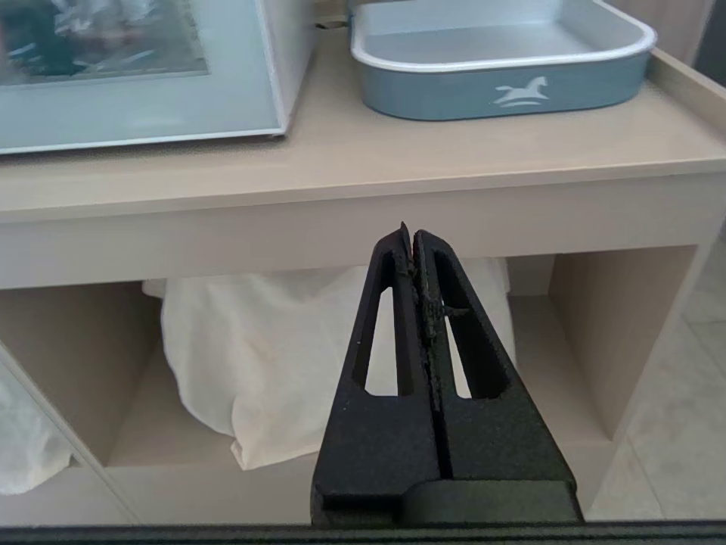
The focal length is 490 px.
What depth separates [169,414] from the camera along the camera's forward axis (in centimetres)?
86.0

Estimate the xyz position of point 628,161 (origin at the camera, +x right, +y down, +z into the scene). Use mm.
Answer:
(241, -101, 441)

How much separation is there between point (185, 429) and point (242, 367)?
0.188 meters

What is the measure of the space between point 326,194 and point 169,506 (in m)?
0.716

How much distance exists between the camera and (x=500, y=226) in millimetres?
484

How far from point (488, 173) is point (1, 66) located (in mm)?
474

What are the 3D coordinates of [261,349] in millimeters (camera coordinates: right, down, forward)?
(-149, 112, 729)

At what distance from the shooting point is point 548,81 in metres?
0.510

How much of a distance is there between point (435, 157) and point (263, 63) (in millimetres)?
186

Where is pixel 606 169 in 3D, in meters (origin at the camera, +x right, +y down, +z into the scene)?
(0.219, -0.093, 0.439)

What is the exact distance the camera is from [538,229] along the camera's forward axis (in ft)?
1.599

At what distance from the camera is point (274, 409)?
0.769m

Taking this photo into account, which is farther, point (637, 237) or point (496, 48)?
point (496, 48)

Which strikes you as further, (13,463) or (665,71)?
(13,463)

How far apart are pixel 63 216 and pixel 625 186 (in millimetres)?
531

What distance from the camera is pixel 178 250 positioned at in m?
0.502

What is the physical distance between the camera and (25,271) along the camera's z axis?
1.725 feet

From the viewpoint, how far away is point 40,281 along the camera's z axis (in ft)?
1.760

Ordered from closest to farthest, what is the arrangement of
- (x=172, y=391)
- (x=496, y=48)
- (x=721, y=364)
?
(x=496, y=48) < (x=172, y=391) < (x=721, y=364)

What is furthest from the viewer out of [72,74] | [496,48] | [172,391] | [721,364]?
[721,364]

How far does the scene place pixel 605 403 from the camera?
76.6 centimetres

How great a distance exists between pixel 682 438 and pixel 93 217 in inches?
51.16
